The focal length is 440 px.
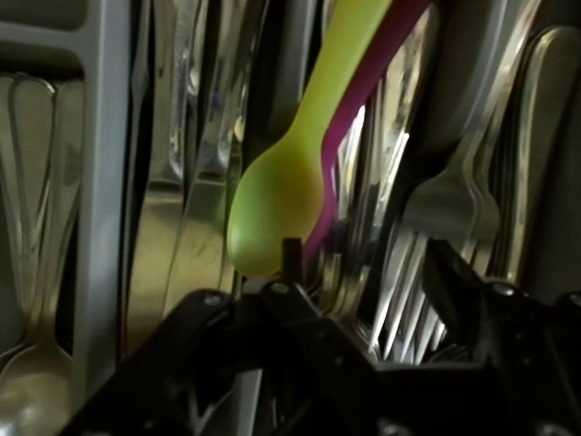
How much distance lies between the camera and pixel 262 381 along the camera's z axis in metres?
0.183

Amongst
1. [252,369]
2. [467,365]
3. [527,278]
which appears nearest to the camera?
[467,365]

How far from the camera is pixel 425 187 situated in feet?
0.578

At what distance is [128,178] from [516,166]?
0.503ft

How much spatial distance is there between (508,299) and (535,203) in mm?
79

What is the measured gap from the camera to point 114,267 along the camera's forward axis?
0.174 meters

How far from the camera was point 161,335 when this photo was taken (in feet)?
0.335

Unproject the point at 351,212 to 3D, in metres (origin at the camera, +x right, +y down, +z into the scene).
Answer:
(0.024, -0.002, 0.178)

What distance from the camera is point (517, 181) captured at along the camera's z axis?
179 millimetres

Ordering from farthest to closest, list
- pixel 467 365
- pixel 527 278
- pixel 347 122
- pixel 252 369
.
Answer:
pixel 527 278
pixel 347 122
pixel 252 369
pixel 467 365

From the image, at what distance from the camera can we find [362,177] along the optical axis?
175 millimetres

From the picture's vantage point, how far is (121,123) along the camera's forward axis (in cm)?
16.2

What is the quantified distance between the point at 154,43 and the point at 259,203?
6.9 centimetres

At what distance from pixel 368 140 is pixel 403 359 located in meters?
0.088

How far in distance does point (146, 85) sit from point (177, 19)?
26 mm

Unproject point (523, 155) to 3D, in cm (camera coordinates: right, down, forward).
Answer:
(9.2, -2.5, 17.8)

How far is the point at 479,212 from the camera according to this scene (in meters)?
0.178

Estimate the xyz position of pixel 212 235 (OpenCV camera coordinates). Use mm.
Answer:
(-32, 7, 180)

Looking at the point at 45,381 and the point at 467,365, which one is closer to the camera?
the point at 467,365

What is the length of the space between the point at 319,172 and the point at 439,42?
0.222 feet

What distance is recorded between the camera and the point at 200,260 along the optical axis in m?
0.182

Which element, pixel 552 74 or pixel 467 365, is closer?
pixel 467 365
